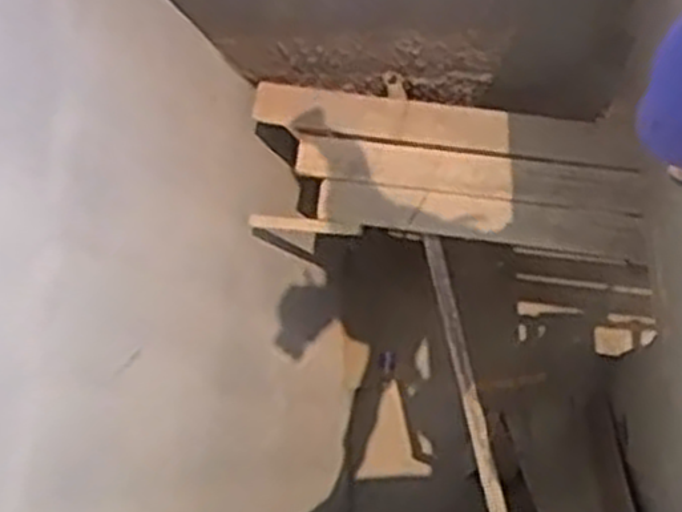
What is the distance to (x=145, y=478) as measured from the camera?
223.9cm

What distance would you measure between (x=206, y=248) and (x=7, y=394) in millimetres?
929

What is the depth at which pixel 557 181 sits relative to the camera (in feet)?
7.98

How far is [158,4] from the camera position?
2126mm

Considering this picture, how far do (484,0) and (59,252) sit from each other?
107.0 cm

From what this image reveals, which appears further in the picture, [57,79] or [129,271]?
[129,271]

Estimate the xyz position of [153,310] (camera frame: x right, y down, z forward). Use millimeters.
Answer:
(-368, 106, 2228)

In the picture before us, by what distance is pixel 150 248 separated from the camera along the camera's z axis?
220.0 cm

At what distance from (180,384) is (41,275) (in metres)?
0.69

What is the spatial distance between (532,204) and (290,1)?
28.94 inches

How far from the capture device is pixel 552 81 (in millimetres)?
2694

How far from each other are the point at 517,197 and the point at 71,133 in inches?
42.11

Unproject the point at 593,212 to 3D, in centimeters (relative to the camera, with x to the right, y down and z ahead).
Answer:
(61.1, -10.5, 239.4)

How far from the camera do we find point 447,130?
255.9 cm

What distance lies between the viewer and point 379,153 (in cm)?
261.4

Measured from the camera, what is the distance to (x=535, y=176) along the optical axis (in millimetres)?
2450

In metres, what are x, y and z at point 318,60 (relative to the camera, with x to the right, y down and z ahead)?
(-0.050, -0.510, 2.671)

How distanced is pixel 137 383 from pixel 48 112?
604mm

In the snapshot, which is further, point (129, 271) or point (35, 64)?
point (129, 271)

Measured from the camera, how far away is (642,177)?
2420mm
